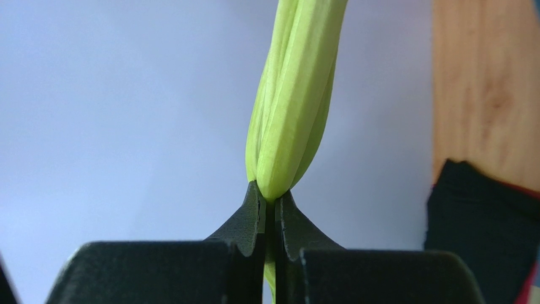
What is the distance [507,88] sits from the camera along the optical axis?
0.452 metres

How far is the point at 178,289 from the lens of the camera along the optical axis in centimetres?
2.9

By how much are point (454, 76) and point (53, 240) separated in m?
0.853

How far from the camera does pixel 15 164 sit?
1.576 ft

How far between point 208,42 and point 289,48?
1.453 ft

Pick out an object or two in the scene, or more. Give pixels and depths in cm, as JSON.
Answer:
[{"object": "celery", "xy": [291, 107], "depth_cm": 10.8}]

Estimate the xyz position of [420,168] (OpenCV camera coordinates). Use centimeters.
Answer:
(36.2, 3.4, 67.0)

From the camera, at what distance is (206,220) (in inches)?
22.70

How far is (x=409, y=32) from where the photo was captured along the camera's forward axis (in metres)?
0.585

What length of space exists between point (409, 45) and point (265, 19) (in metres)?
0.322

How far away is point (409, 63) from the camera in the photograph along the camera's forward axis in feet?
1.972

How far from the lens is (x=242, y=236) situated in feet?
0.255

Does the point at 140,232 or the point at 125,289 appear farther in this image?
the point at 140,232

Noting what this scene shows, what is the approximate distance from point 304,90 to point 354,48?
0.523 metres

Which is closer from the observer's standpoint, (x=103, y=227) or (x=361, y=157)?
(x=103, y=227)

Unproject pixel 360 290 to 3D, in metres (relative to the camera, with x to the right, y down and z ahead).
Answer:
(0.009, 0.015, 0.030)

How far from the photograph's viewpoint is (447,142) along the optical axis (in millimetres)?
595

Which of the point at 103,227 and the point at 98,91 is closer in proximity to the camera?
the point at 98,91
